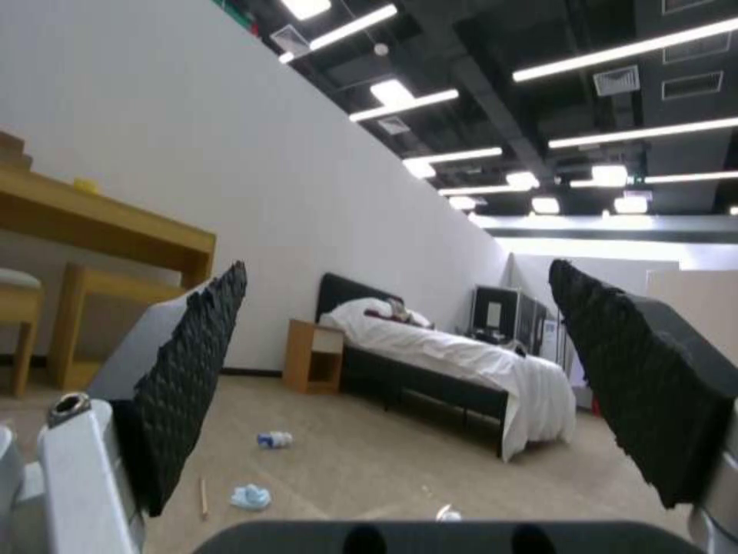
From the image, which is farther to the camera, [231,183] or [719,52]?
[719,52]

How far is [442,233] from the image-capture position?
5.415 meters

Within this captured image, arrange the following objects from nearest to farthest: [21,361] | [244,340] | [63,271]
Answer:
1. [21,361]
2. [63,271]
3. [244,340]

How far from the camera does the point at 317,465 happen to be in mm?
1654

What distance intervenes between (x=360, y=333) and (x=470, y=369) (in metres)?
1.033

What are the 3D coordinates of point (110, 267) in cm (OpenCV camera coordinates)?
(-164.8, -3.1, 235.4)

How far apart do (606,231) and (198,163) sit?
313.26 inches

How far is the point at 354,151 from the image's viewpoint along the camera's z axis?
13.137ft

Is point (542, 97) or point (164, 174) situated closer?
point (164, 174)

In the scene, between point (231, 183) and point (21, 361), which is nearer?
point (21, 361)

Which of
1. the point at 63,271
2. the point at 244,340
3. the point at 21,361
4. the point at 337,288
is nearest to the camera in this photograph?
the point at 21,361

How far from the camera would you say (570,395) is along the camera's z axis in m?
3.344

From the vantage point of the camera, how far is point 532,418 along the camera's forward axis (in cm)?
259.7

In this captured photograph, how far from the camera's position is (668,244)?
23.211ft

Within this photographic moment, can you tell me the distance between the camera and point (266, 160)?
3193 millimetres

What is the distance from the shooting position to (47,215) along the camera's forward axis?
1950 millimetres

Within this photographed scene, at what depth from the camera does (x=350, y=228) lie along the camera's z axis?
398.6 cm

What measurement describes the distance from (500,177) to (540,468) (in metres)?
6.682

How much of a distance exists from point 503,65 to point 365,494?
5.495 m

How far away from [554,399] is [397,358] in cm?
128.1

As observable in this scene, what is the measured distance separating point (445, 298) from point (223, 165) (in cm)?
354.2

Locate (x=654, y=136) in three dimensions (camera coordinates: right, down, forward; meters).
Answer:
(4.464, -1.619, 5.877)

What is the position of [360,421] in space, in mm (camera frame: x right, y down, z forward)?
(-67, 748, 2541)
